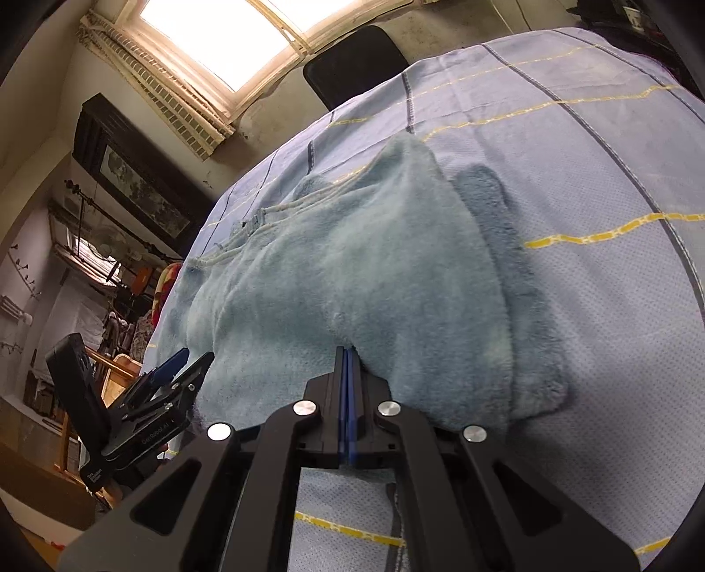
The camera sees the point at (473, 360) at a depth of eight centimetres.
The point at (500, 243) sits ten centimetres from the camera.
The point at (504, 154) has a depth from the camera of sixteen centimetres.
When the point at (262, 94) and the point at (262, 292) are compared by distance to the camera, the closer is the point at (262, 292).
From the point at (414, 95) to the point at (262, 292) it is thirty-five centimetres.
By my estimate, the point at (415, 161) is fourteen centimetres from the camera.
In camera coordinates, the point at (414, 95) has a depth of thirty-one centimetres.
